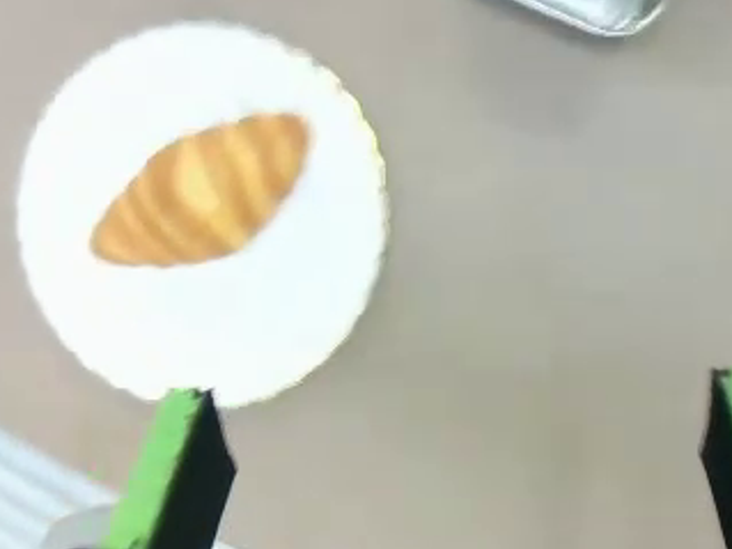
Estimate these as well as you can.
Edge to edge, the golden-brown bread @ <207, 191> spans 67 mm.
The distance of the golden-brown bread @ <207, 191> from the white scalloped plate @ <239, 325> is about 84 mm.
